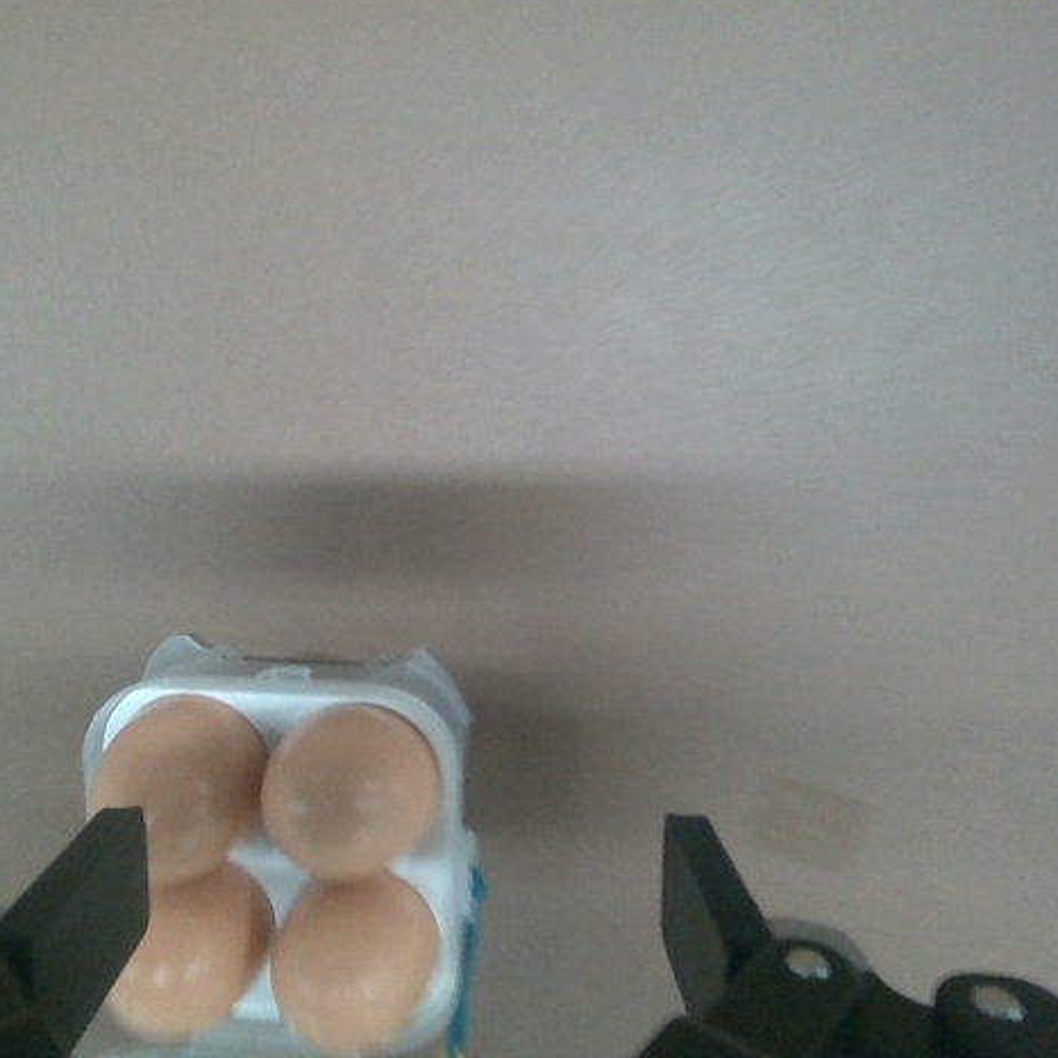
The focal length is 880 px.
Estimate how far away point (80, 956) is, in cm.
12.4
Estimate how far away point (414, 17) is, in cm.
24.0
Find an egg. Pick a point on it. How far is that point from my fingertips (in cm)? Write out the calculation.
Where the fingertips would meet: pixel (413, 836), depth ≈ 16.4 cm
Egg: pixel (185, 763), depth ≈ 21.4 cm
Ahead = object depth − fingertip depth = 21.4 − 16.4 = 5.0 cm
Right of the fingertips ≈ -5.9 cm
Down from the fingertips ≈ 0.1 cm
Straight-line distance = √(ahead² + right² + down²) = √(5.0² + (-5.9)² + 0.1²) = 7.7 cm
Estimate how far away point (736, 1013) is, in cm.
9.5
